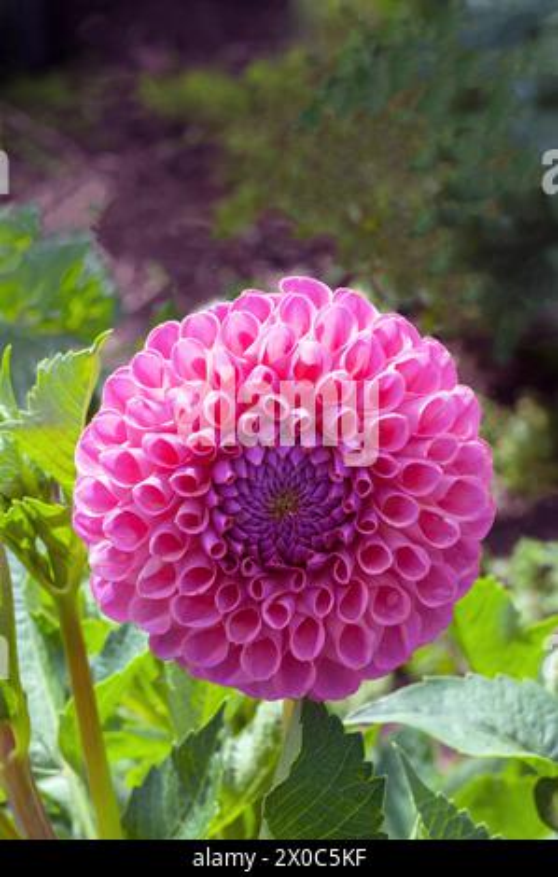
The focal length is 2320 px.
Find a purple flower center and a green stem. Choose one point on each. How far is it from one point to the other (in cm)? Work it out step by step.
Purple flower center: pixel (288, 506), depth ~ 53.9 cm
Green stem: pixel (88, 717), depth ~ 59.5 cm
Offset across the image ~ 7.6 cm
Depth offset = 59.5 - 53.9 = 5.6 cm
Straight-line distance = sqrt(offset across the image**2 + depth offset**2) = sqrt(7.6**2 + 5.6**2) = 9.4 cm
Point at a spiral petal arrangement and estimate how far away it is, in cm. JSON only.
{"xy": [277, 502], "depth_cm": 53.8}
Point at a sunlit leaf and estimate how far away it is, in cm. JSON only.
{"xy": [327, 784], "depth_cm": 55.6}
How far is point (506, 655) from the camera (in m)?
0.701
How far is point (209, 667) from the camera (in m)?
0.536
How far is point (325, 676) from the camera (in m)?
0.539
